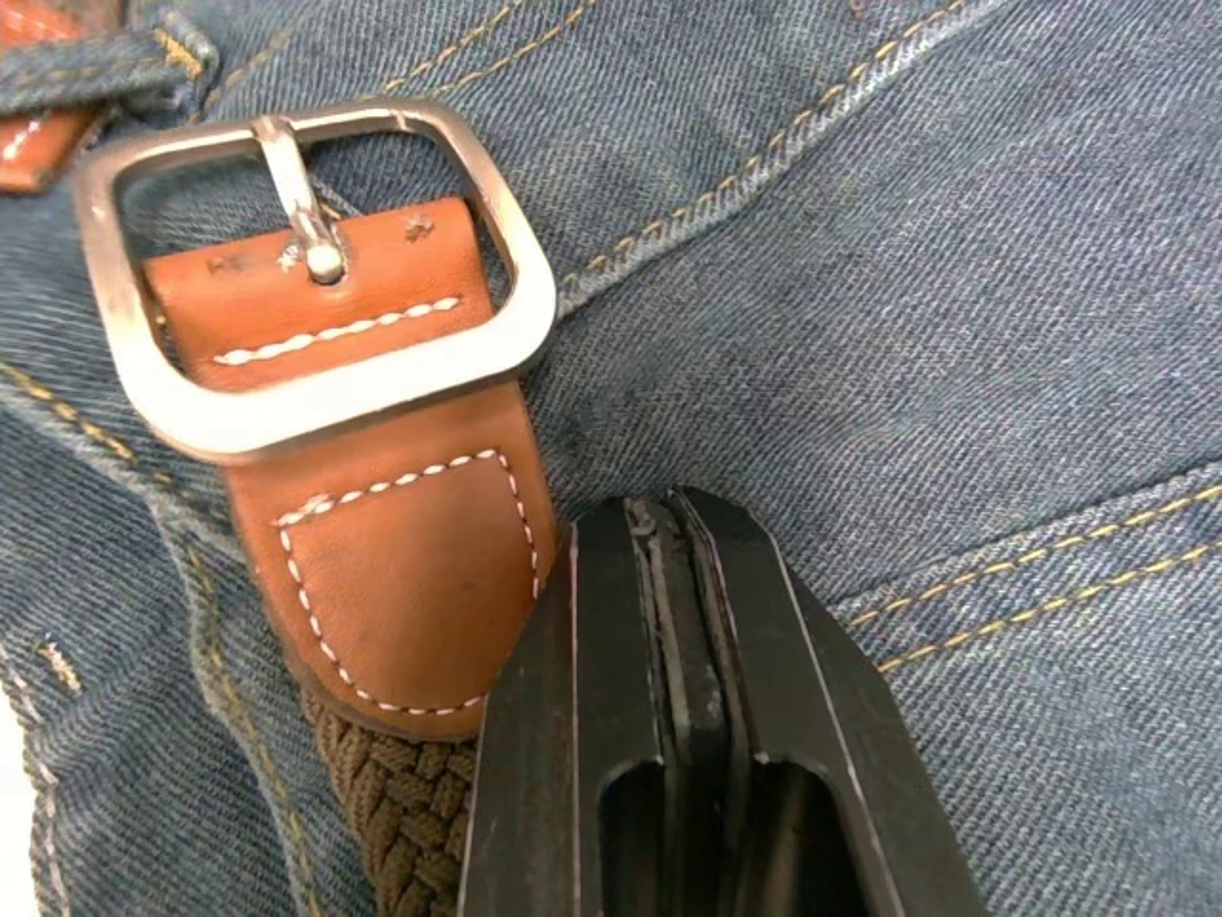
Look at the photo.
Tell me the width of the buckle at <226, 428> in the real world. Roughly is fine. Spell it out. five centimetres
